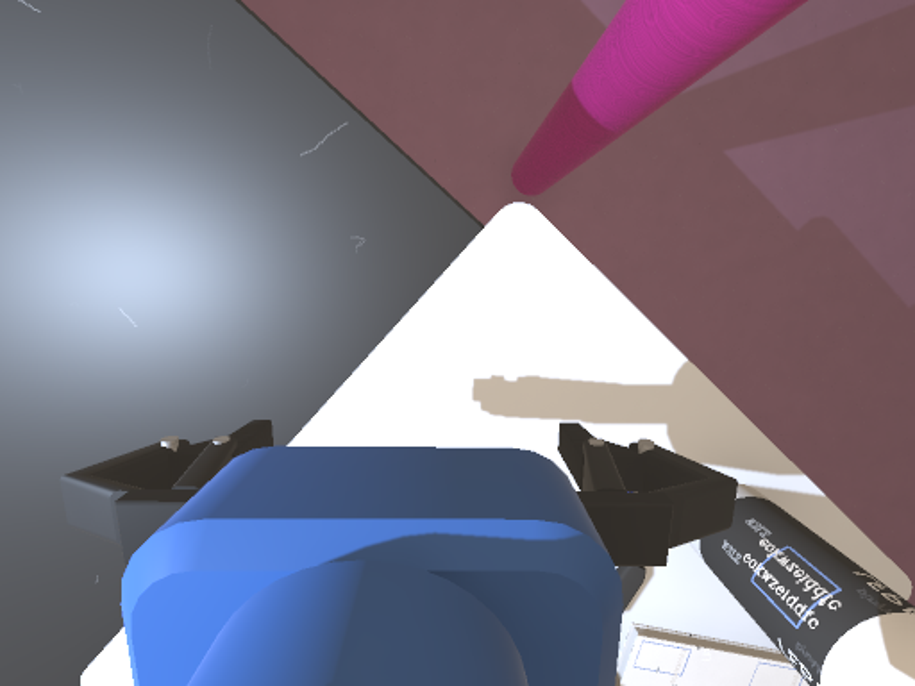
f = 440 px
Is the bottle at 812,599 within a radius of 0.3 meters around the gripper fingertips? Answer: yes
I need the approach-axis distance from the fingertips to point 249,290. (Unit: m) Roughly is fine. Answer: Point 249,290 is 0.09 meters ahead.
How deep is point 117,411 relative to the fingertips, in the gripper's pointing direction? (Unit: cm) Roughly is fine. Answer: 8 centimeters along the approach axis.
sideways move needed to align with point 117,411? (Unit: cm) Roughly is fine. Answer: Roughly 17 centimeters left for point 117,411.
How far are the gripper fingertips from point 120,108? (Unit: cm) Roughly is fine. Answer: The fingertips are 22 centimeters from point 120,108.
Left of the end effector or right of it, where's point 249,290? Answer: I'm going with left.
